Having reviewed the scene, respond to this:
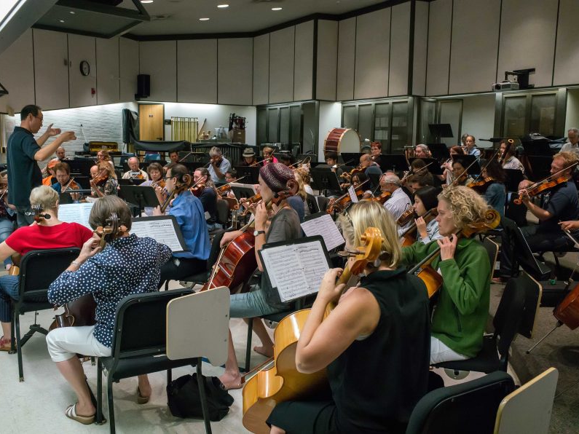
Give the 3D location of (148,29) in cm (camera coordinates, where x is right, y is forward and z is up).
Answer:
(-412, 1535, 547)

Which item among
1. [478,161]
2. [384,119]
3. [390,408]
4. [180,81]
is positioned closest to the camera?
[390,408]

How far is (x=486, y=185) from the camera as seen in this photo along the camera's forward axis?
5585mm

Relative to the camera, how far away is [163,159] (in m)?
12.8

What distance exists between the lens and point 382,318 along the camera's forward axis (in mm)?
1629

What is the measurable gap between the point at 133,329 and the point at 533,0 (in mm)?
10781

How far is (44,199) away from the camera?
11.5 ft

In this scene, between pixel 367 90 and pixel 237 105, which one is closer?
pixel 367 90

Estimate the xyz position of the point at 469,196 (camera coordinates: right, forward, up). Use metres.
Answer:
(0.91, 2.65, 0.10)

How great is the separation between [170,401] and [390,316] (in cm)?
172

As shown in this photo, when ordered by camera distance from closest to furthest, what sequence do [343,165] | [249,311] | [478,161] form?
1. [249,311]
2. [478,161]
3. [343,165]

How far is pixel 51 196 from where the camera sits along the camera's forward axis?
3568 millimetres

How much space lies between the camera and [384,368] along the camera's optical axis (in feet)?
5.45

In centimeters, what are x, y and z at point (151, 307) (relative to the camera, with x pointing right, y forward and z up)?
(-64, 244, -42)

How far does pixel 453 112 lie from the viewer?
13.0 m

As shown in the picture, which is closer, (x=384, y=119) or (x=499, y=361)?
(x=499, y=361)

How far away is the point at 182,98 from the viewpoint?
53.6 ft

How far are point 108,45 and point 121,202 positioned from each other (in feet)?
44.9

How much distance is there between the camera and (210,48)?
16.2m

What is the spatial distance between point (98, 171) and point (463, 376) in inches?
216

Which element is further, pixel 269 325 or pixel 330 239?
pixel 269 325

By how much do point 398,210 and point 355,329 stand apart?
327cm

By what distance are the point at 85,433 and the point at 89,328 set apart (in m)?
0.55
